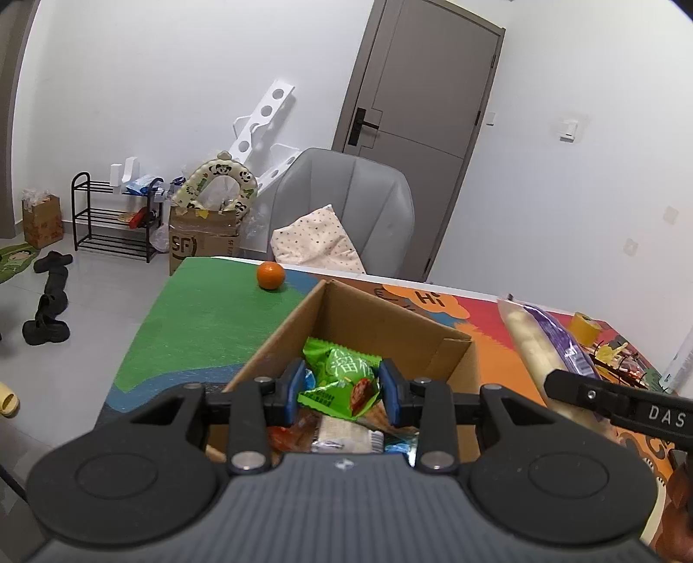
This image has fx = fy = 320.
Work out which of the green snack packet located at <347, 381> and the orange located at <271, 276> is closer to the camera. Tell me briefly.
The green snack packet sits closer.

The open cardboard box located at <381, 329> is how far from the camera? Tell me briefly.
Maybe 30.4cm.

closer to camera: the spot at <228, 375> or the spot at <520, 77>? Tell me briefly.
The spot at <228, 375> is nearer.

